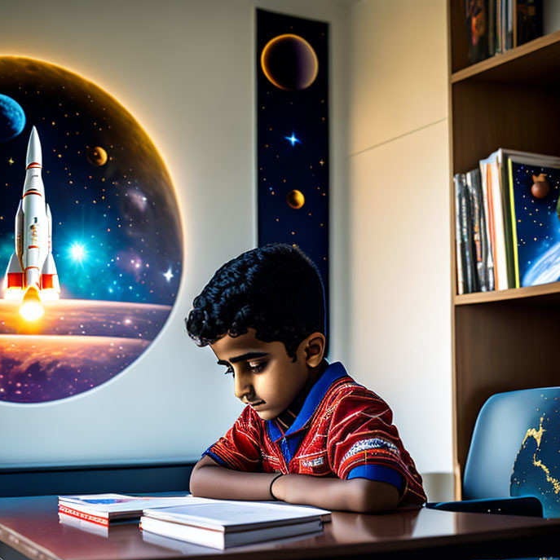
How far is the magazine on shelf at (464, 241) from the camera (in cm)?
210.0
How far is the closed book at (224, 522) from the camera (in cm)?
89.4
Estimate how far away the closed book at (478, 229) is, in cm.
207.2
